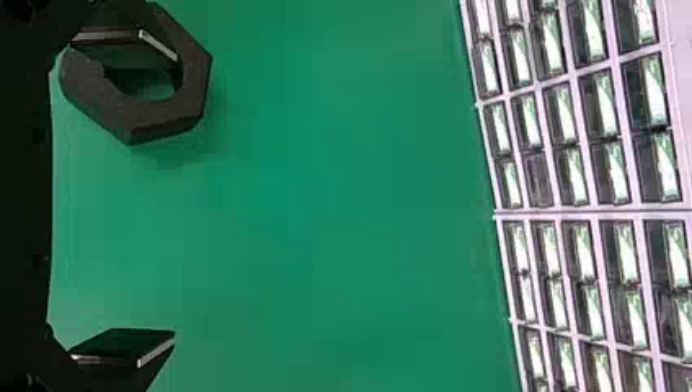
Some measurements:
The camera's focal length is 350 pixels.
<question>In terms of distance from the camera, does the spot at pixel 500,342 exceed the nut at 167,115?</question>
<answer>Yes</answer>
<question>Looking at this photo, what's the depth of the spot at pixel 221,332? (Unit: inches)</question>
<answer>It's about 12.3 inches away.</answer>
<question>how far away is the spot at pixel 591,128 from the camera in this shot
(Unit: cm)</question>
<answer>Close to 40.1 centimeters.</answer>
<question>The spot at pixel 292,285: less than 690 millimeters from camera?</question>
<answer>Yes</answer>
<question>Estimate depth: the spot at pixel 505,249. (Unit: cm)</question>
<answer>Roughly 51.4 centimeters from the viewpoint.</answer>
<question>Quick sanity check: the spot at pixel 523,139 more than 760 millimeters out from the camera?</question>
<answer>No</answer>
